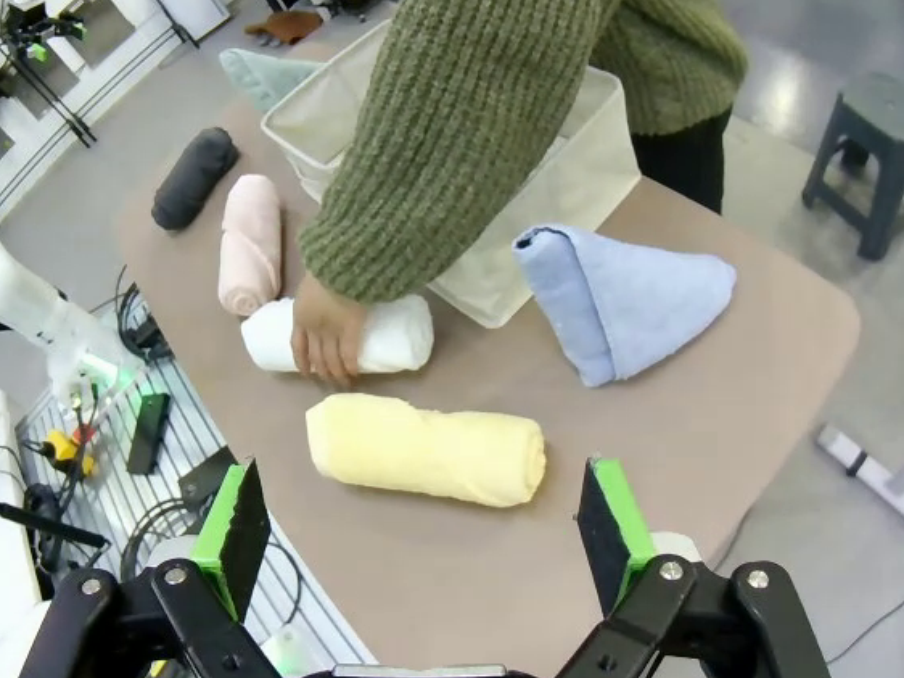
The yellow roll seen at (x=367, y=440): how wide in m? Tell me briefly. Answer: Just about 0.077 m.
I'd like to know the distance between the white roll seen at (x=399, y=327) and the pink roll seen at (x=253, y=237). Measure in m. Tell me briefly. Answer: Around 0.298 m.
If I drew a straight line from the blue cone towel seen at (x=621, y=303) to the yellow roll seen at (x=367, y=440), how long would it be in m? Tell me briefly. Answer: About 0.264 m, straight-line.
